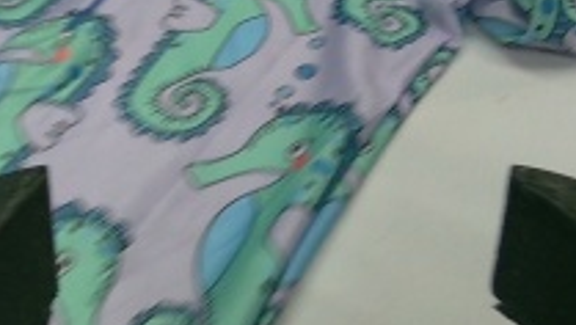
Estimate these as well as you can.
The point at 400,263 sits 18.8 centimeters from the camera.
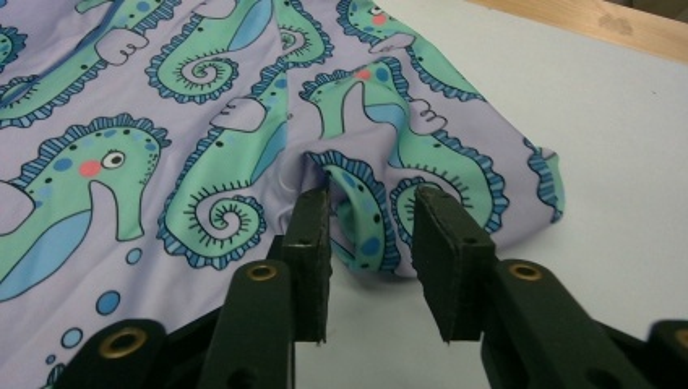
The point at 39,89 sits 15.5 centimeters from the camera.
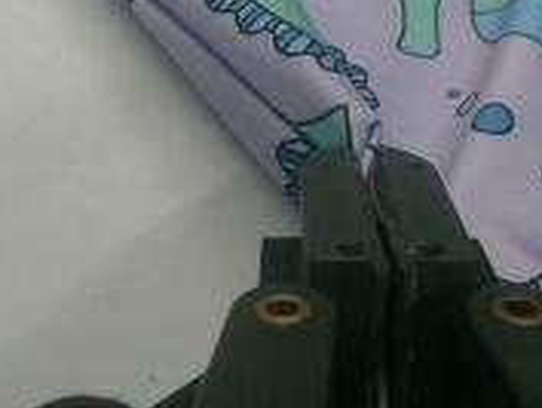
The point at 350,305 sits 7.9 centimeters from the camera.
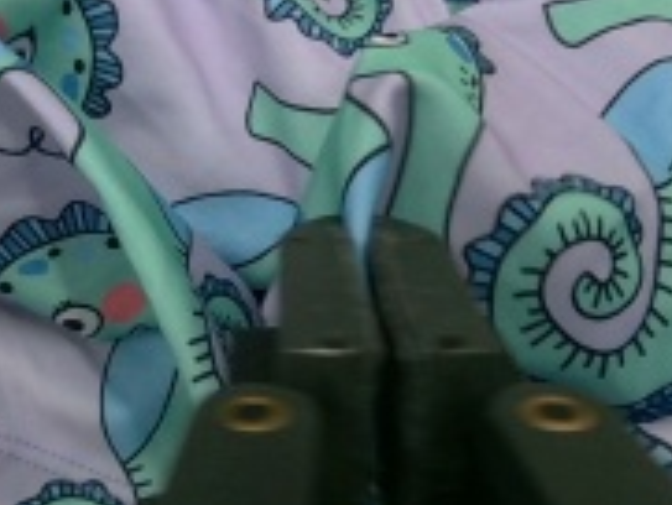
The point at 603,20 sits 14.4 centimeters from the camera.
